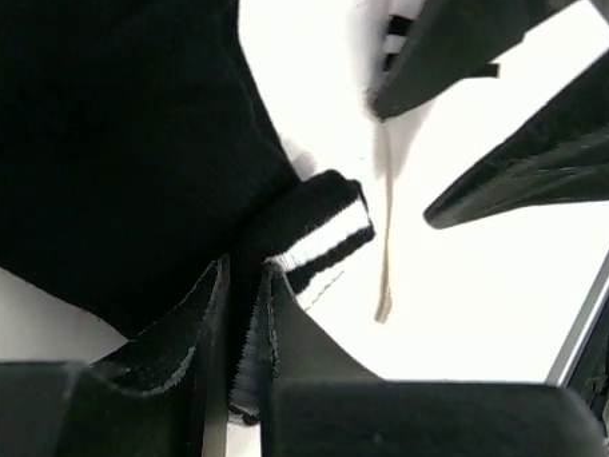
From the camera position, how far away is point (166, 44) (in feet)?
0.435

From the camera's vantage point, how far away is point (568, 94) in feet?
0.422

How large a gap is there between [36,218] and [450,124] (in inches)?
6.86

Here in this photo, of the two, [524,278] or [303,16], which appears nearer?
[303,16]

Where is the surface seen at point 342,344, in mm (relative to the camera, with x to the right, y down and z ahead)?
(14, 43, 200)

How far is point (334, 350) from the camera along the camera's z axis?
8.6 centimetres

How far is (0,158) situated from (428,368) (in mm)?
197

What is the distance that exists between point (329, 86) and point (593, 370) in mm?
302

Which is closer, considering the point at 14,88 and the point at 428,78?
the point at 14,88

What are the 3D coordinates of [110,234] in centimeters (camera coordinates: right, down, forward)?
(-4.9, 0.2, 12.9)

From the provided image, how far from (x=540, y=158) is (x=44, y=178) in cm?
12.5

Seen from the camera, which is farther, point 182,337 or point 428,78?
point 428,78

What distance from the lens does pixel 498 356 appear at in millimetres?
292

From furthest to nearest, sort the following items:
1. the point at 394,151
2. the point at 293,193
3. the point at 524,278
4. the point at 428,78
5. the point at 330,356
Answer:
the point at 524,278, the point at 394,151, the point at 428,78, the point at 293,193, the point at 330,356

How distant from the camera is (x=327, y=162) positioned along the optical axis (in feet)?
0.601

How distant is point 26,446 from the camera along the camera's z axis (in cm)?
3.1

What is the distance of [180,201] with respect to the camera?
0.460ft

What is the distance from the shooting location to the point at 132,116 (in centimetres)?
13.0

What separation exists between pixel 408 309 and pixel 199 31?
0.143 m

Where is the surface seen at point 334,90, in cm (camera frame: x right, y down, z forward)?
(1.0, -4.8, 18.2)

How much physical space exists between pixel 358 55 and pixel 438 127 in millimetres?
55

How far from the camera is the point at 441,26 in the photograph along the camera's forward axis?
16.6 centimetres

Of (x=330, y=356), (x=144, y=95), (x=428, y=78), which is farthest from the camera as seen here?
(x=428, y=78)
